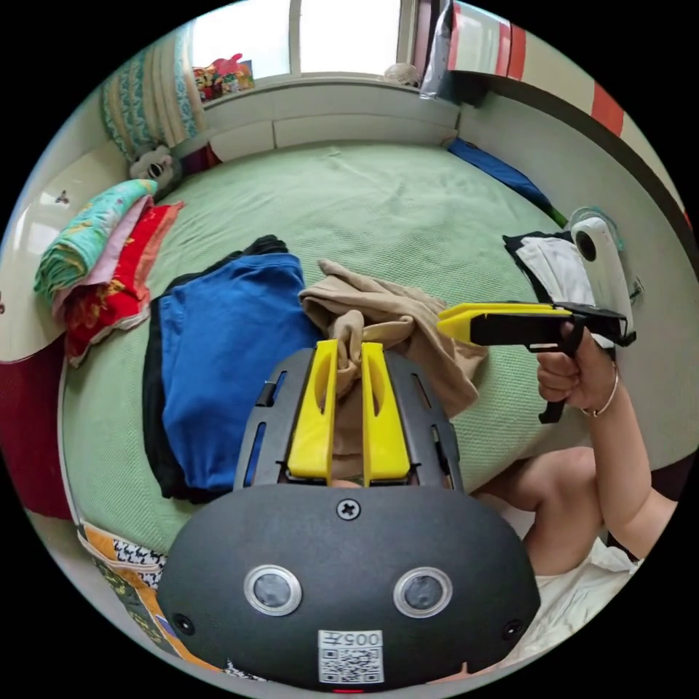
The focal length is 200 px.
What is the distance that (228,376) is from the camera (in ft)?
0.708

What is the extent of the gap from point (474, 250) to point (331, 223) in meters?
0.342

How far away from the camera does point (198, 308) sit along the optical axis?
237 mm

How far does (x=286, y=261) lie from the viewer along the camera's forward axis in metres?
0.264

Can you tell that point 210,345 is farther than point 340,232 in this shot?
No

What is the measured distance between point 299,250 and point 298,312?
7.53 inches

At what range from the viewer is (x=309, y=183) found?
0.526 m

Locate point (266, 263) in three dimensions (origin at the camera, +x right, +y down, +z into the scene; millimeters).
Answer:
(-120, -130, 261)

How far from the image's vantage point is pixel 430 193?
520mm

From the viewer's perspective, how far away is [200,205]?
0.511 m

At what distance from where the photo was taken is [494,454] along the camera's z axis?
0.805ft

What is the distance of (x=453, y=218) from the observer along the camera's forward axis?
453 mm

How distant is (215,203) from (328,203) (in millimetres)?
444

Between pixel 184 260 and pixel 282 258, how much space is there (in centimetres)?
36.8

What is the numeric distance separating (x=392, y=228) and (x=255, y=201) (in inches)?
17.18

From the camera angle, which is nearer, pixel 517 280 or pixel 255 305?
pixel 255 305

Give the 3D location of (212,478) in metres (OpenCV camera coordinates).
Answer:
(-0.170, 0.153, 0.189)

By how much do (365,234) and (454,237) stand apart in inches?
8.88

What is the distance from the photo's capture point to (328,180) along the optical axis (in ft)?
1.782

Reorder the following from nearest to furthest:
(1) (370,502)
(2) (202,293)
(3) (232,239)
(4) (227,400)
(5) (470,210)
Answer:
1. (1) (370,502)
2. (4) (227,400)
3. (2) (202,293)
4. (3) (232,239)
5. (5) (470,210)

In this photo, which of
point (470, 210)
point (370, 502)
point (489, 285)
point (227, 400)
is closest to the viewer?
point (370, 502)

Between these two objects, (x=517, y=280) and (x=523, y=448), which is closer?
(x=523, y=448)

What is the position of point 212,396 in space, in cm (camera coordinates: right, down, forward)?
(-16.0, 4.9, 20.2)
